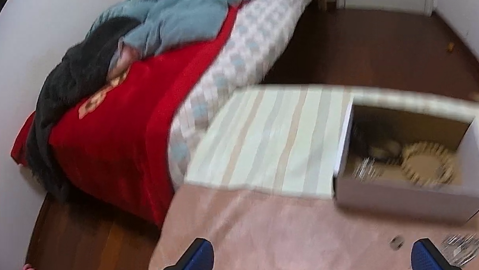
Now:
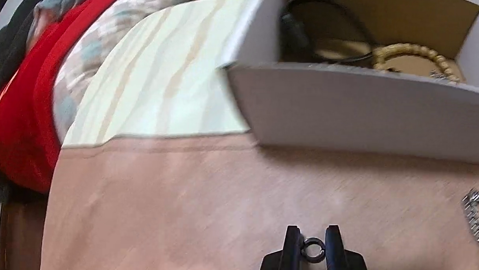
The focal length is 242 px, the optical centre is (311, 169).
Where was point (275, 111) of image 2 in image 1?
[351, 192]
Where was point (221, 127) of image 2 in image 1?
[316, 193]
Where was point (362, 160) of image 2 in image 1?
[389, 217]
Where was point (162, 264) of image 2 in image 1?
[276, 262]
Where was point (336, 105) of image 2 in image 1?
[378, 192]
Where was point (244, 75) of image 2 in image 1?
[342, 178]
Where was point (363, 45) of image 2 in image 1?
[397, 144]
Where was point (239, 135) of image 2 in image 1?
[326, 198]
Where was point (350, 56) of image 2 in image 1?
[389, 154]
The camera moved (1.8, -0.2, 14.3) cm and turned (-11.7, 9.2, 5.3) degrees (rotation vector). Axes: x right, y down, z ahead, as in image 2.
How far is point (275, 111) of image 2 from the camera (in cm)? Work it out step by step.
In image 1: (351, 192)
Lens distortion: small
Corrected for the turn = (351, 192) rotated by (11.7, -9.2, -5.3) degrees = (311, 140)
Shift in x = 311 - 275 = 36 px
Pixels from centre = 311 - 311 = 0 px
Depth = (focal length * move right - pixels from centre * move ahead) / shift = (242 * 1.8 - 0 * 14.3) / 36 = (435.6 - 0) / 36 = 435.6 / 36 = 12.1 cm
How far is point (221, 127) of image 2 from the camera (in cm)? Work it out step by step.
In image 1: (316, 193)
Lens distortion: too large to triangulate
Estimated depth ~ 15.6 cm
